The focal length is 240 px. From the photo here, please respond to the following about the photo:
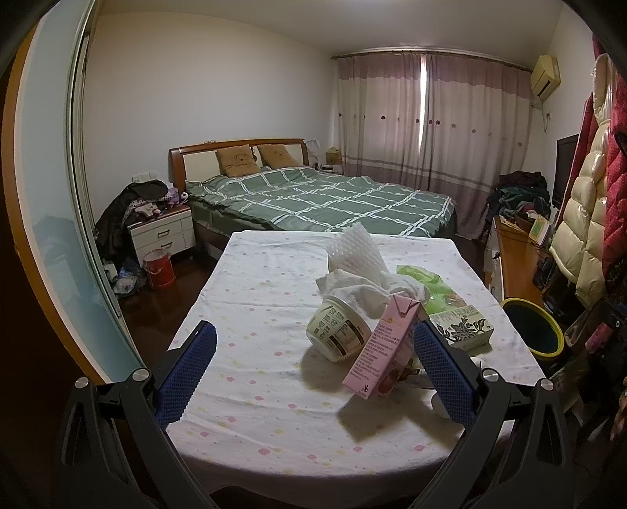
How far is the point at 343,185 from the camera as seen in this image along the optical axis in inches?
90.16

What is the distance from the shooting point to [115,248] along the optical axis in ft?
4.727

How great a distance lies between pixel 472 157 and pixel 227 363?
331.1cm

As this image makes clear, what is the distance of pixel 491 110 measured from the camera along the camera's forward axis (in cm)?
192.9

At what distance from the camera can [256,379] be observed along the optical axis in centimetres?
27.7

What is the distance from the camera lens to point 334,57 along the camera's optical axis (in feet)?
9.514

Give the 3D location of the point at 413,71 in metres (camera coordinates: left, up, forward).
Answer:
(-1.407, 2.565, 2.338)

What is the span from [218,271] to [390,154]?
10.643ft

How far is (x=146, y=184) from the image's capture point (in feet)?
5.285

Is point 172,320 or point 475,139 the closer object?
point 172,320

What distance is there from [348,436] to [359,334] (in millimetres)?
125

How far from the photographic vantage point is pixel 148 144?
1688 millimetres

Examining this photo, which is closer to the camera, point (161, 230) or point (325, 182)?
point (161, 230)

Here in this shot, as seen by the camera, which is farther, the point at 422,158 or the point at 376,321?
the point at 422,158

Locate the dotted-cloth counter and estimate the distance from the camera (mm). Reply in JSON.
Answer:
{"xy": [254, 297], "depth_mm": 433}

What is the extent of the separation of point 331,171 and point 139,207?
2843mm

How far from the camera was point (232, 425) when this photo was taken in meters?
0.214

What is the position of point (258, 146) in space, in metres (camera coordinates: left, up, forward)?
(0.625, 1.327, 2.594)

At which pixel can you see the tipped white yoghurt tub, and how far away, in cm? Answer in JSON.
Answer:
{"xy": [339, 333], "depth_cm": 27.5}
